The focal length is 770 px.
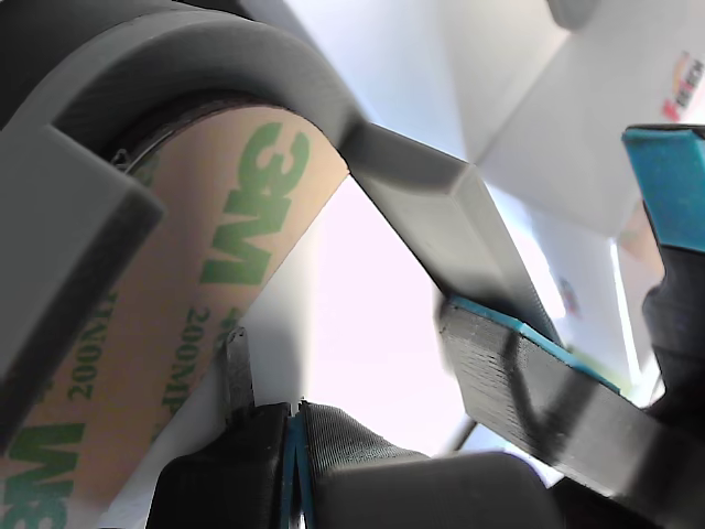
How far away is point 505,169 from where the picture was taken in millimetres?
326

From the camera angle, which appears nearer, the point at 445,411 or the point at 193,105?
the point at 193,105

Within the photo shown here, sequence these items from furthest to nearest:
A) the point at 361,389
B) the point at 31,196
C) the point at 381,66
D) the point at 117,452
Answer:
the point at 381,66, the point at 361,389, the point at 117,452, the point at 31,196

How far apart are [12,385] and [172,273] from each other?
0.109 ft

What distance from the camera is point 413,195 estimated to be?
11.5cm

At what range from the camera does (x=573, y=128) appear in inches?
12.69

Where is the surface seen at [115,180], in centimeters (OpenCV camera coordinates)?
(-2.4, -1.0, 7.0)

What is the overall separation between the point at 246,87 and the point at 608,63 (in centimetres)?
27.8

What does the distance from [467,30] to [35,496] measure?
0.816 feet

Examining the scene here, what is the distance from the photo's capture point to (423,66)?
0.277 m

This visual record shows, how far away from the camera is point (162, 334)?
0.099 m

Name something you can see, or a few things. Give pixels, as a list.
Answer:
- printed film (186, 330)

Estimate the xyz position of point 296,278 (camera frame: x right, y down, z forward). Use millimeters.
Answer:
(-10, -1, 117)

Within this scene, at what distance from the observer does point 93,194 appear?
0.070 meters

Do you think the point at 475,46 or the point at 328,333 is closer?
the point at 328,333

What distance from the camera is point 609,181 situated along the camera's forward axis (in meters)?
0.305

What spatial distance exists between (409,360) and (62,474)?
0.079 meters

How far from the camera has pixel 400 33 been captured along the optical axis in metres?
0.259
